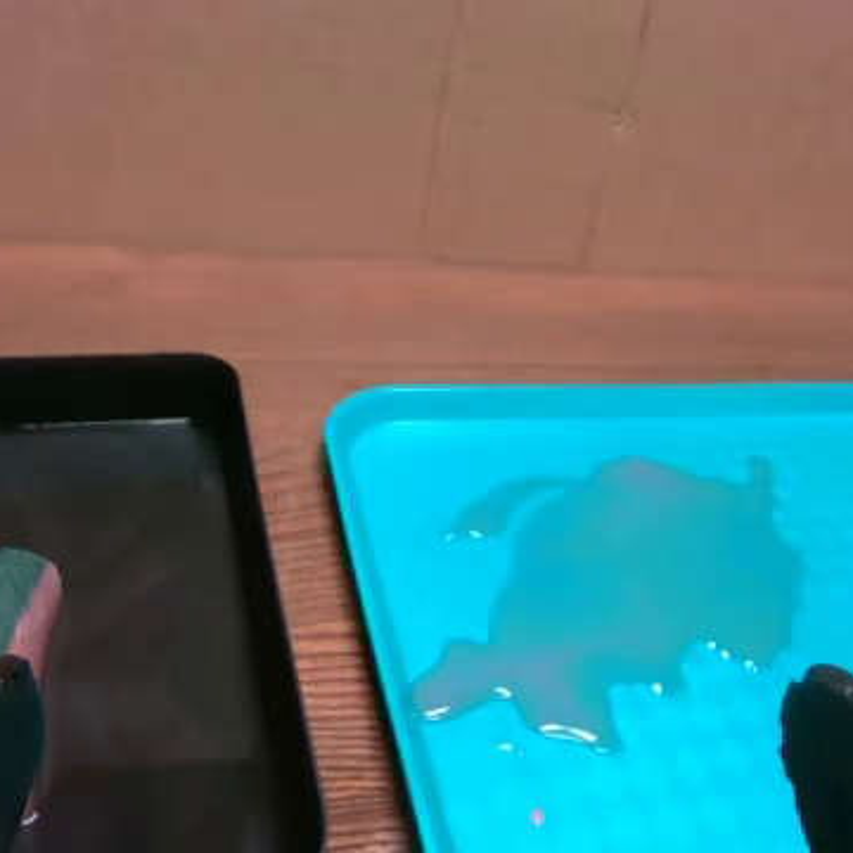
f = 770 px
Measured along the approach axis, the fingertips are short of the black tray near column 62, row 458 by 25 centimeters.
Centering the tool tip on the black tray calls for a sideways translation of 17 centimeters to the left.
